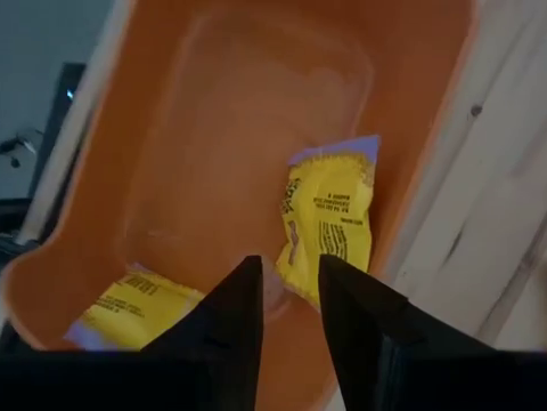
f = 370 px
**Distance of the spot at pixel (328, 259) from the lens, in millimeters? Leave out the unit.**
102

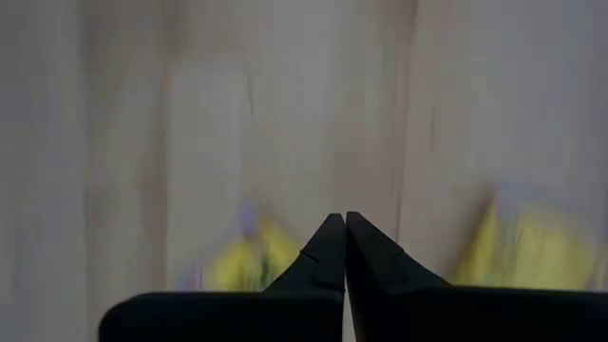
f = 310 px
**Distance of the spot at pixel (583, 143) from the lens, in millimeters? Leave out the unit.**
166

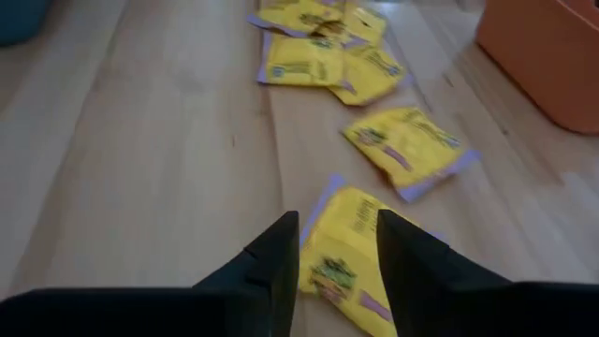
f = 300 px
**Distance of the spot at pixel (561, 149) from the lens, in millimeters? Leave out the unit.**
270

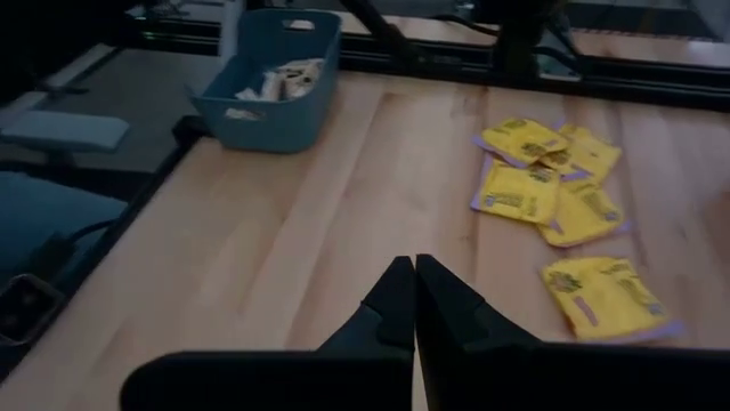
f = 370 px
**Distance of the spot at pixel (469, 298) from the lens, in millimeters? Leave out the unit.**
76

